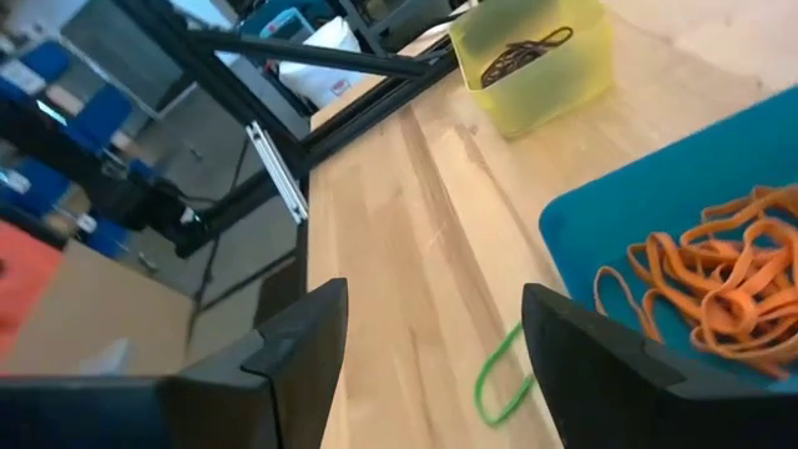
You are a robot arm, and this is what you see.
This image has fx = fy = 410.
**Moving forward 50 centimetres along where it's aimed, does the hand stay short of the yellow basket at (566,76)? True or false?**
False

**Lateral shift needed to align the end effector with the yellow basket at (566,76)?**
Right by 13.2 centimetres

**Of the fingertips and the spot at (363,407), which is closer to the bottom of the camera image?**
The spot at (363,407)

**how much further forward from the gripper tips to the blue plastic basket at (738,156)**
12.5 centimetres

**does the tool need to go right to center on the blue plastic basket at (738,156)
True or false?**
True

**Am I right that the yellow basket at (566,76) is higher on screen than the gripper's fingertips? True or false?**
True

